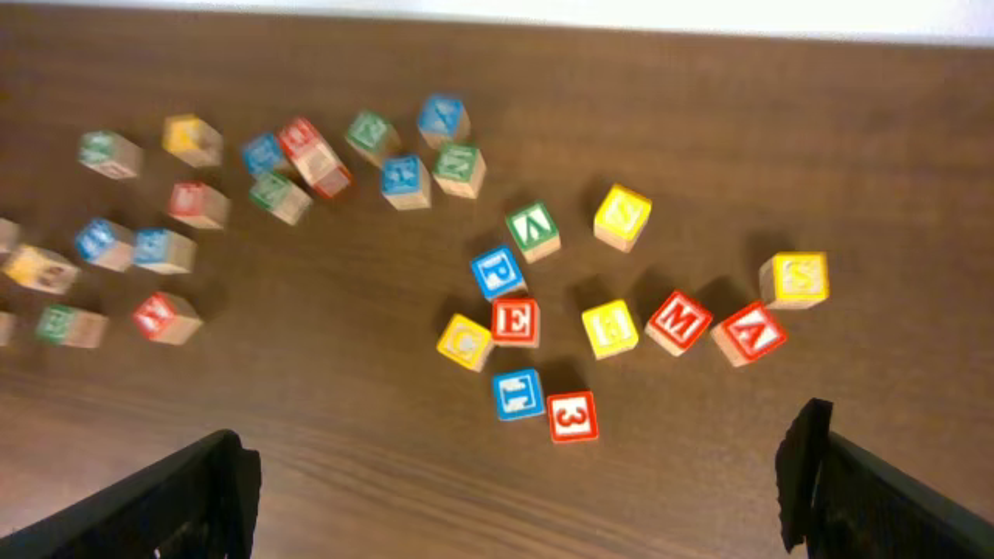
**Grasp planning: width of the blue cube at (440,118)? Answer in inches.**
1.6 inches, roughly.

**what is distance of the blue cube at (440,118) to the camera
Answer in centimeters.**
It's roughly 40.7 centimeters from the lens.

